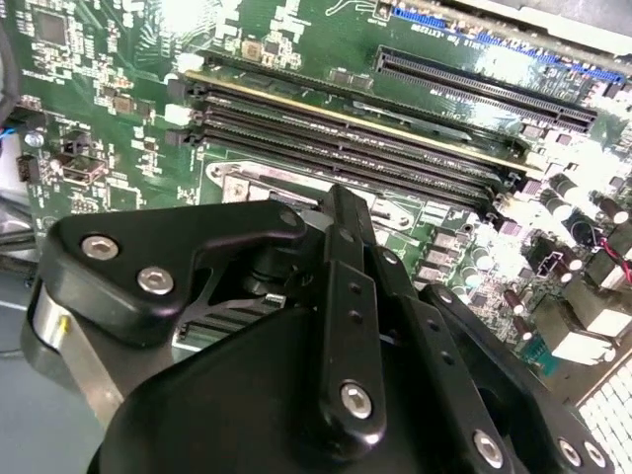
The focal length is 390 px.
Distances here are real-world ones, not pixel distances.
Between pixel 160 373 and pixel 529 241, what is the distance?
18.9 centimetres

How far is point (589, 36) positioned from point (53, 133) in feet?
0.684

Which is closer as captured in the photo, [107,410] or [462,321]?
[107,410]

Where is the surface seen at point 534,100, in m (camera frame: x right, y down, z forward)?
(0.085, -0.052, 0.150)

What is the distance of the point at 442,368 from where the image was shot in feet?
0.254

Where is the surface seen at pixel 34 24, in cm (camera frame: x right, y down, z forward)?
(-11.5, -8.6, 15.8)

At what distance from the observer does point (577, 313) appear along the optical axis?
0.194m

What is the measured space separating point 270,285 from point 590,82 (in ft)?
0.493

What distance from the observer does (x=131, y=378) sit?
65 mm

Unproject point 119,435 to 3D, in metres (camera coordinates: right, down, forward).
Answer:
(-0.026, 0.026, 0.051)

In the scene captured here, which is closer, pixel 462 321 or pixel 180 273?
pixel 180 273

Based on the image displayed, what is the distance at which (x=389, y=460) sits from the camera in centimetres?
6.3

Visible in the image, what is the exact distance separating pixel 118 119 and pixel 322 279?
0.455ft

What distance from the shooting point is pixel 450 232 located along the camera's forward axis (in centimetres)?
19.2

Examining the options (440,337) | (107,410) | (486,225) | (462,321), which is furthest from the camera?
(486,225)

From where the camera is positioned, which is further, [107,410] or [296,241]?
[296,241]

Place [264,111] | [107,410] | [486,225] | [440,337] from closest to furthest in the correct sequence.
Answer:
1. [107,410]
2. [440,337]
3. [264,111]
4. [486,225]

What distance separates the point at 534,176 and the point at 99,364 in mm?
166

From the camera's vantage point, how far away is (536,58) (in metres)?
0.151

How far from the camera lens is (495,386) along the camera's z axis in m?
0.095

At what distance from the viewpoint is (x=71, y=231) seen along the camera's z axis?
2.80 inches

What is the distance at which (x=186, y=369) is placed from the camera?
63 millimetres

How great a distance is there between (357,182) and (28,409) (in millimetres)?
198
